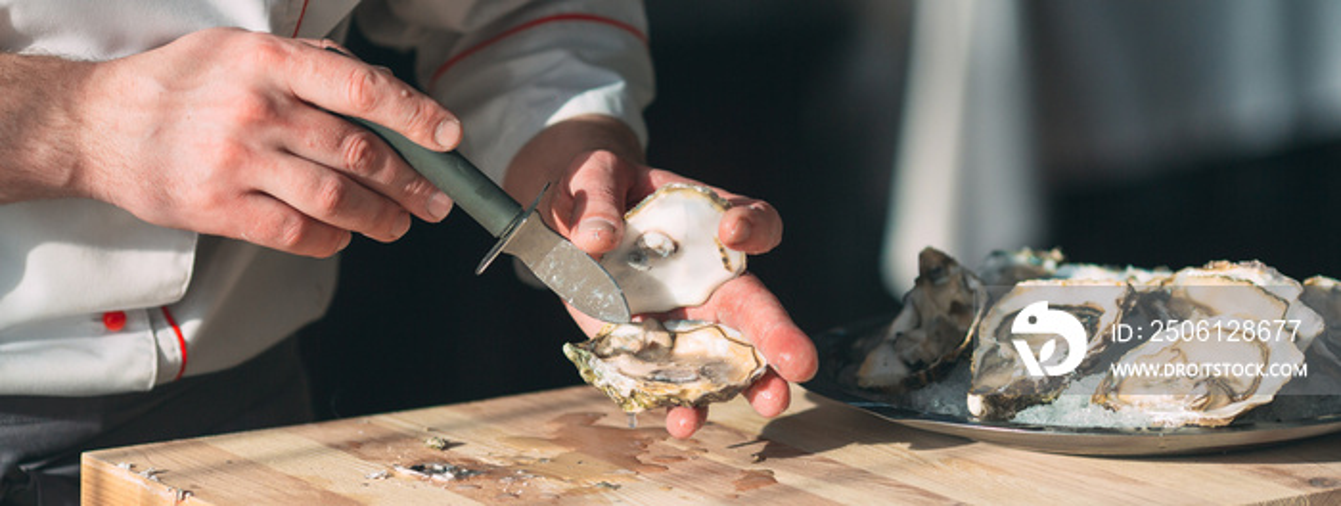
**Question:** Please estimate the real-world length of the open oyster at <1215, 347>, taking its longest visible dimension. Use a full sentence.
**Answer:** The object referred to as the open oyster at <1215, 347> is roughly 98 millimeters long.

**Question:** Hey, how wide's the open oyster at <1215, 347>? Use a full sentence.
**Answer:** The real-world width of the open oyster at <1215, 347> is close to 68 millimeters.

**Question:** Distance between the gray knife handle at <454, 179> and the open oyster at <1215, 347> please
Use a full sentence.
**Answer:** The distance from the gray knife handle at <454, 179> to the open oyster at <1215, 347> is 344 millimeters.

**Question:** How wide is the oyster knife from the gripper's point of view? Use a full sentence.
**Answer:** The estimated width of the oyster knife is 41 millimeters.

**Question:** Compute the real length of the oyster knife. Use a full sentence.
**Answer:** Along its longest axis, the oyster knife measures 152 millimeters.

**Question:** I'd like the distance from the camera to the oyster knife. Use a full sentence.
**Answer:** The z-distance from the camera to the oyster knife is 787 millimeters.

